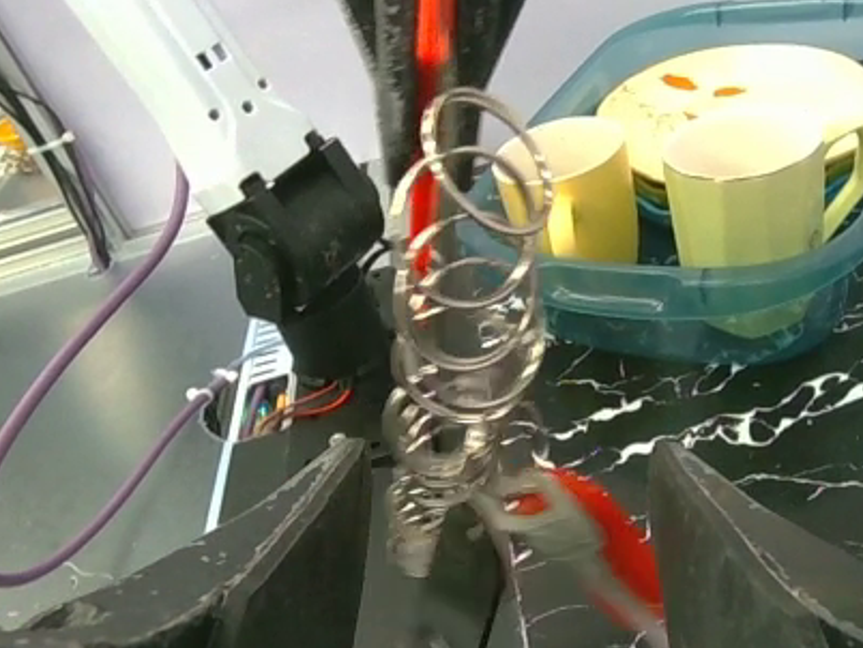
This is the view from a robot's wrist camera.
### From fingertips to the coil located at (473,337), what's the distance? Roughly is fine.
The gap is 2 centimeters.

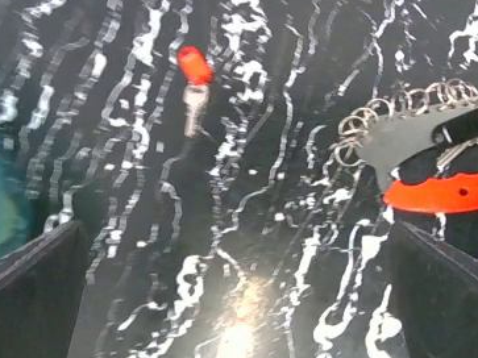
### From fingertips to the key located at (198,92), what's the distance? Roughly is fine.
The gap is 37 centimeters.

